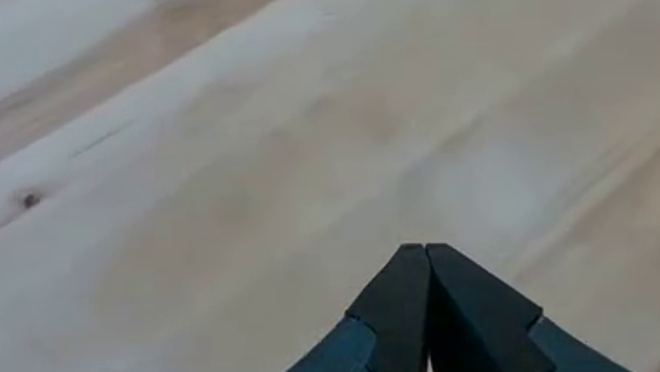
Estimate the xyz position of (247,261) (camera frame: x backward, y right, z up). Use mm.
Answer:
(-221, -31, -29)

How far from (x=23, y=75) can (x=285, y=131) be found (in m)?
0.099

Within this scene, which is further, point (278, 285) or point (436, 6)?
point (436, 6)

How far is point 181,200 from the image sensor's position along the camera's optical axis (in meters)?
0.221

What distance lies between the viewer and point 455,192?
0.771 feet

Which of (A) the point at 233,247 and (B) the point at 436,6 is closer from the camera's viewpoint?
(A) the point at 233,247

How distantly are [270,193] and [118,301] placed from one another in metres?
0.067

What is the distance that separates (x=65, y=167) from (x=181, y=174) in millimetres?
42

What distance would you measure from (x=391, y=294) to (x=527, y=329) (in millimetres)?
20

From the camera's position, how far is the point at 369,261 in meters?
0.227

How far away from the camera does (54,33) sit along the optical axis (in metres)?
0.223

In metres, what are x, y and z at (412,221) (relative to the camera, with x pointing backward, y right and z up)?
(-0.231, 0.034, -0.015)

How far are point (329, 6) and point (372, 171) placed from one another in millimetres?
73

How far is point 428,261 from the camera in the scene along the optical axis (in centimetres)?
9.5

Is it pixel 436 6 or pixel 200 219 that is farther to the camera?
pixel 436 6

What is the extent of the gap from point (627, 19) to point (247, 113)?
18.5 cm

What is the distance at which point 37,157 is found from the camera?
21.7 centimetres

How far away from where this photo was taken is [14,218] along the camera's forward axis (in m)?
0.214

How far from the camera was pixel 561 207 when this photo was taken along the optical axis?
0.788 feet

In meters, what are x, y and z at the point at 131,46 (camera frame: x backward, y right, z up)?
(-0.226, -0.077, 0.055)

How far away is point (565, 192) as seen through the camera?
0.792 feet
